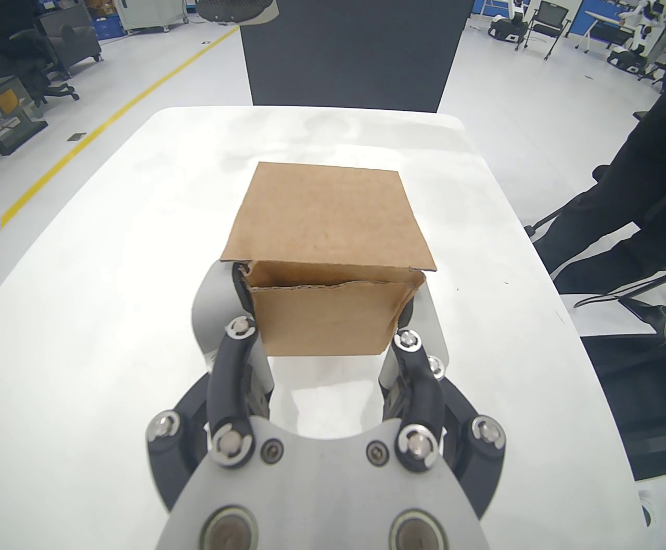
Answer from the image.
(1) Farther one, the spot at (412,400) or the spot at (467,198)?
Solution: spot at (467,198)
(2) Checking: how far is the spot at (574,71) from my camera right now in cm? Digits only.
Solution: 330.1
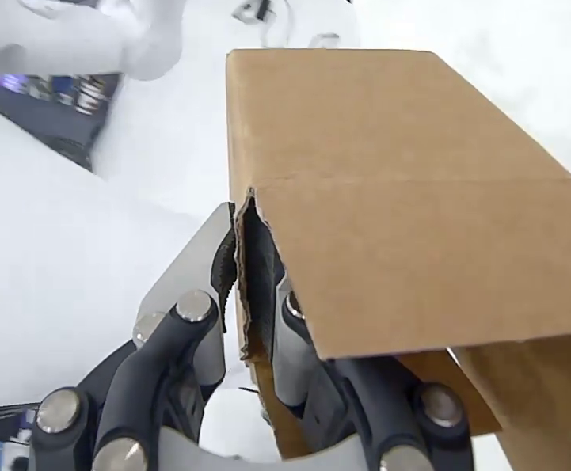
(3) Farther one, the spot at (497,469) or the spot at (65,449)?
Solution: spot at (497,469)
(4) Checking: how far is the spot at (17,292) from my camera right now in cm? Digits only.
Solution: 26.5
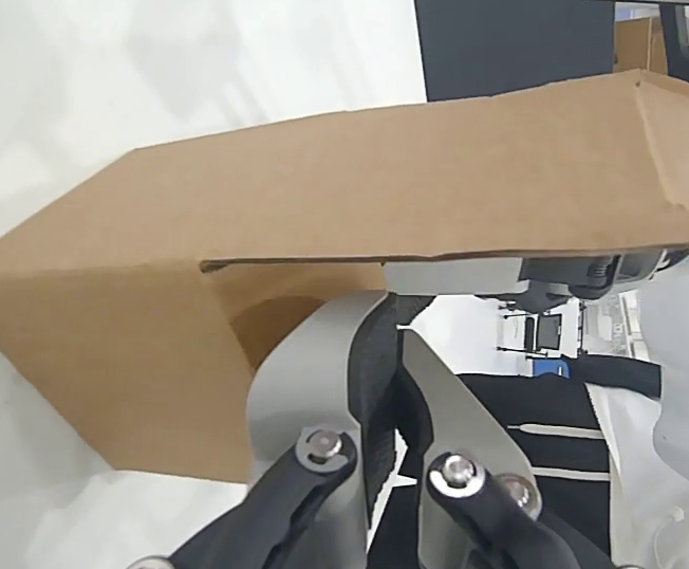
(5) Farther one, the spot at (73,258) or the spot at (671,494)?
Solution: spot at (671,494)
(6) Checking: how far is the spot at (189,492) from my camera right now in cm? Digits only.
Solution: 20.2
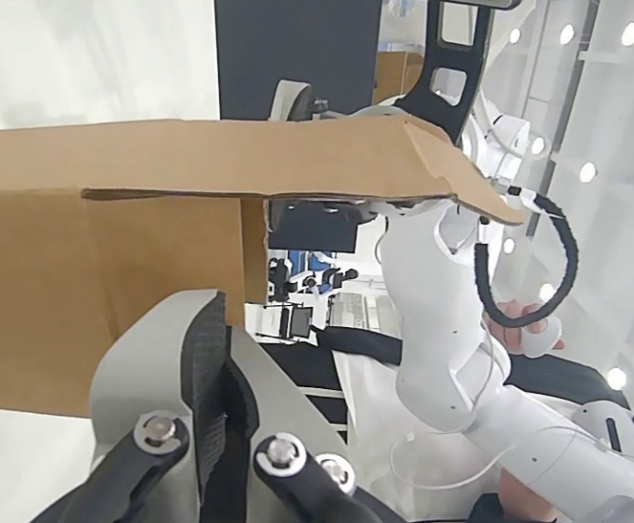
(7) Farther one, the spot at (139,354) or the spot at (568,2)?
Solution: spot at (568,2)
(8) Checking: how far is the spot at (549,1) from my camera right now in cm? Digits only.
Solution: 671.3
